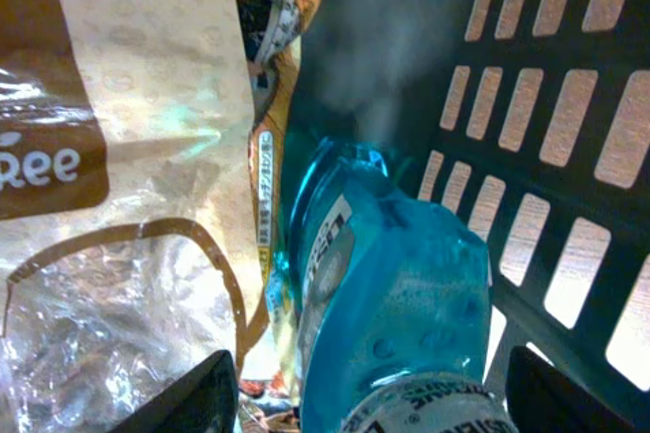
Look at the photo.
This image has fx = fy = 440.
1. Which vertical direction in image space increases the gripper's clearance from the blue mouthwash bottle at (387, 283)?
down
2. Seen in this image, does the gripper lie right or left of the crinkly snack bag at (102, 229)?
right
3. Left or right: which way does the blue mouthwash bottle at (387, 283) travel to reach the crinkly snack bag at (102, 229) in this shot?
left
4. With the camera as the reference point, is the crinkly snack bag at (102, 229) farther or closer than the blue mouthwash bottle at (387, 283)?
farther
